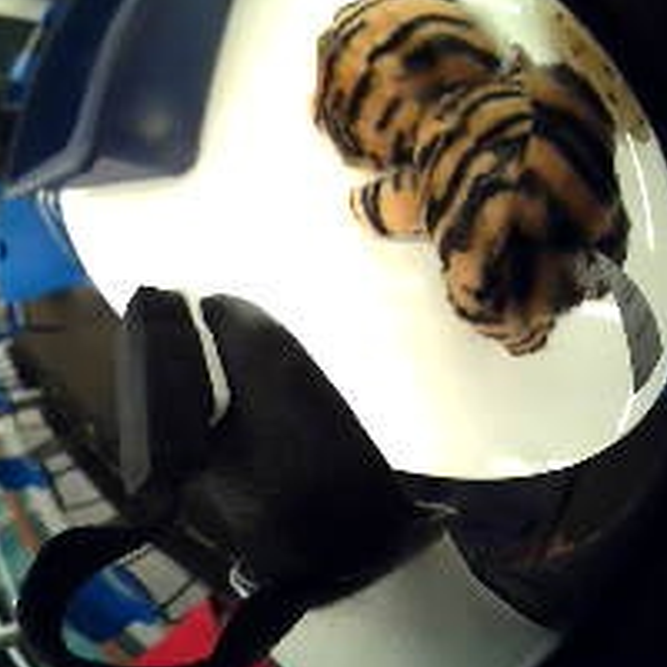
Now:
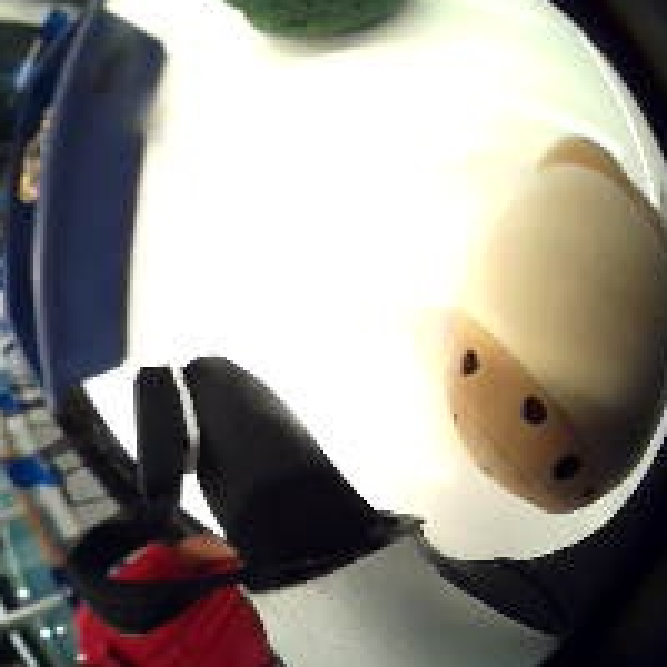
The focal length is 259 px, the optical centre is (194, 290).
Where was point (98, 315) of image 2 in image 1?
[185, 73]
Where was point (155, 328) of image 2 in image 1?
[267, 94]
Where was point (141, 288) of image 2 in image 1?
[240, 64]
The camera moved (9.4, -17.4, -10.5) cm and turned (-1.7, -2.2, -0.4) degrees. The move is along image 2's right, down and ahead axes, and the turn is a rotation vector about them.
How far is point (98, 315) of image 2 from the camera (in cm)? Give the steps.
Same point in image 1: (185, 73)
Lens distortion: too large to triangulate
Depth ≈ 24.1 cm
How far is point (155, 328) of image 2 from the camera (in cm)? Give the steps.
Same point in image 1: (267, 94)
Lens distortion: too large to triangulate
Depth ≈ 24.4 cm
